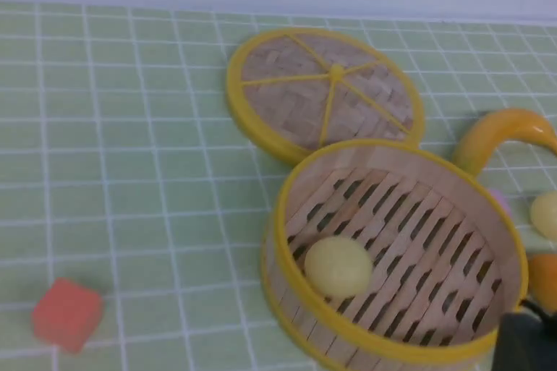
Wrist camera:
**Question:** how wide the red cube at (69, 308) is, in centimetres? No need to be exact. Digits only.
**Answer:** 5

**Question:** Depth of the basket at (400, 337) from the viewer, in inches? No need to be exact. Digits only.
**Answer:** 21

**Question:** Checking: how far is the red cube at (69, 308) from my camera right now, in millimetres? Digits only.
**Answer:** 468

